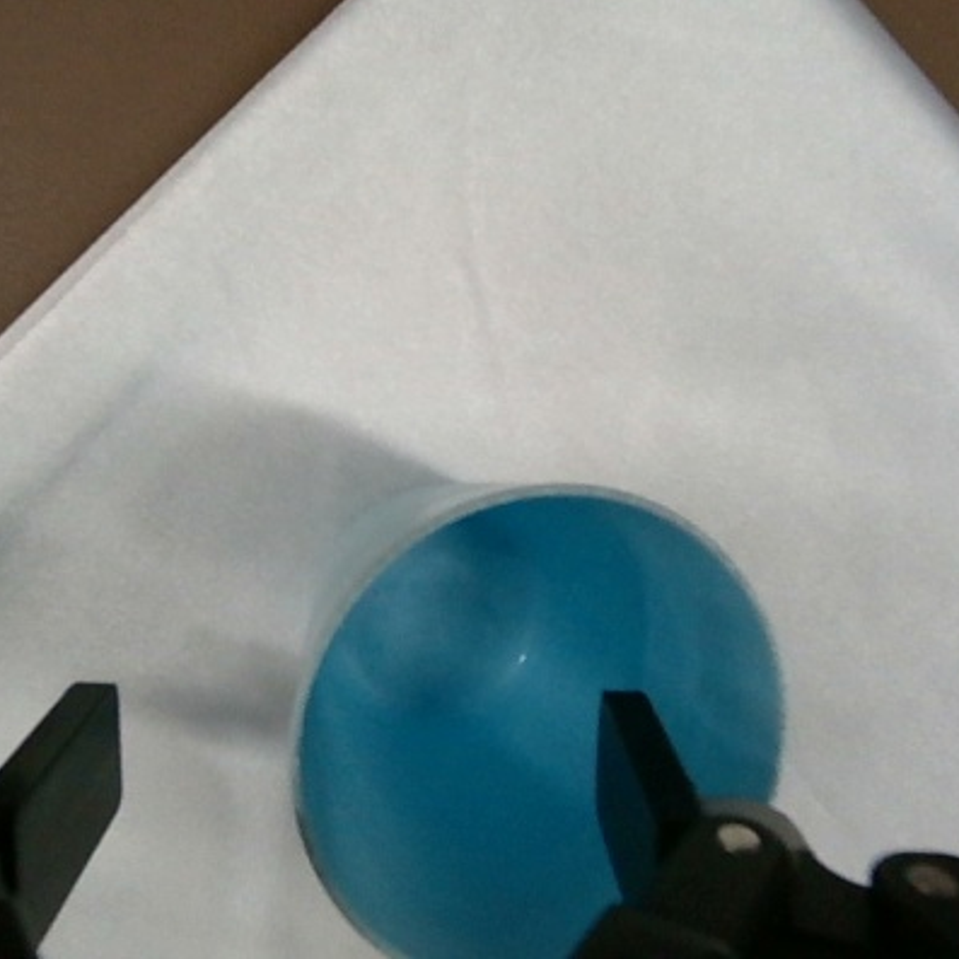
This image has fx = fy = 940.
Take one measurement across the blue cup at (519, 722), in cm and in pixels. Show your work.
Physical size ≈ 9.4 cm
Edges: (298, 722), (781, 722)
Size in pixels = 781 - 298 = 483 px
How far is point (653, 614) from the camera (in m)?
0.194
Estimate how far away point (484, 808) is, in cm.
17.7
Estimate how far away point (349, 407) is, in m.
0.213
